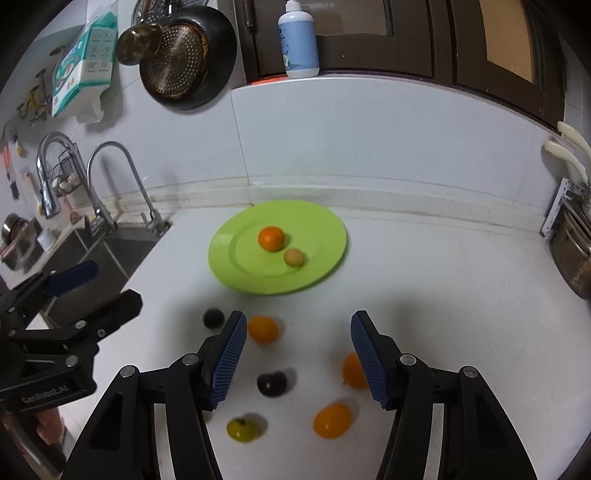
**Question:** Find the depth of the spot at (284, 211).
**Answer:** 16.5 in.

**Question:** Give the depth of the spot at (342, 341) relative to the camera.
**Answer:** 9.6 in.

**Question:** Does the gap between the lens and the spot at (433, 102) exceed 7 in?
**Answer:** Yep.

**Question:** how about the spot at (300, 178), is it farther than 28 in from the camera
**Answer:** Nope.

**Question:** From the camera's viewpoint, is the spot at (181, 283) closer in than the spot at (295, 284)?
**Answer:** Nope.

**Question:** Estimate the distance from the camera to the spot at (381, 272).
**Answer:** 12.2 in.

**Question:** Based on this photo, what's the distance between the spot at (284, 211) and the spot at (181, 283)?
**Answer:** 8.8 in.

